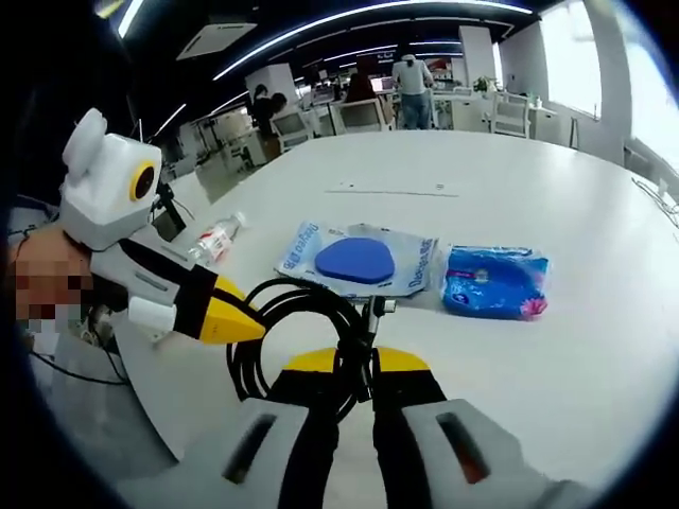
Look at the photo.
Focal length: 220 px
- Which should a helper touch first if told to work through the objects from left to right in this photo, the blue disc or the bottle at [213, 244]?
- The bottle.
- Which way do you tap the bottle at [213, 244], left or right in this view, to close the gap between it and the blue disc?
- Right.
